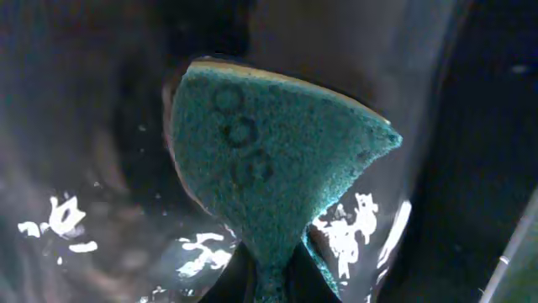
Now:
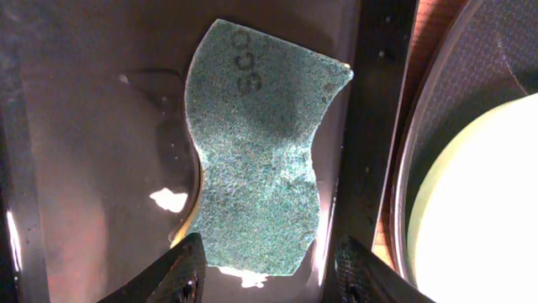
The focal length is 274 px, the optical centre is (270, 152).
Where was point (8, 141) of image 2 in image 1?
out of view
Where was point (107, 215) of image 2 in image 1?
[68, 286]
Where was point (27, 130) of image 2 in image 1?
out of view
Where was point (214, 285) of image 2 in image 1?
out of view
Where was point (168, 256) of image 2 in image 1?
on the gripper
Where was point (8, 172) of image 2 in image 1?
out of view
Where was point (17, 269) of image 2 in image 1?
out of view
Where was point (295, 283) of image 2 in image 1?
out of view
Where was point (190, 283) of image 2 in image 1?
on the gripper
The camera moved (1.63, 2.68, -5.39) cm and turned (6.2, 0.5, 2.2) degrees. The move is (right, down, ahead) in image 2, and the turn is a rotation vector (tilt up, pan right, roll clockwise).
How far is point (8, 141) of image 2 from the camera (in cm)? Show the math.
Match in image 1: out of view, so can't triangulate
Depth by eye: about 12.3 cm
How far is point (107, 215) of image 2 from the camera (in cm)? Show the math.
Match in image 1: (68, 286)
Lens distortion: small
Without the rotation = (68, 286) rotated by (-6.2, -0.5, -2.2) degrees = (57, 335)
Shift in y = 335 - 215 = 120 px
Pixels from centre = 335 - 152 = 183 px
Depth = (focal length * move down - pixels from centre * move ahead) / shift = (274 * 2.68 - 183 * (-5.39)) / 120 = (734.32 - (-986.37)) / 120 = 1720.69 / 120 = 14.3 cm
